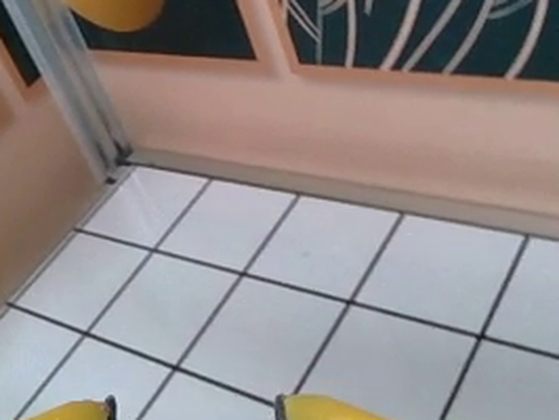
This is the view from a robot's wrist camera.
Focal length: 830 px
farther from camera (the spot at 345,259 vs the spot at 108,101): spot at 108,101
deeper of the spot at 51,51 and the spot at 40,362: spot at 51,51
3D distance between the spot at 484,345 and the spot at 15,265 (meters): 0.444
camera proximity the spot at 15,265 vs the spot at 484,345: spot at 484,345
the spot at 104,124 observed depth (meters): 0.890
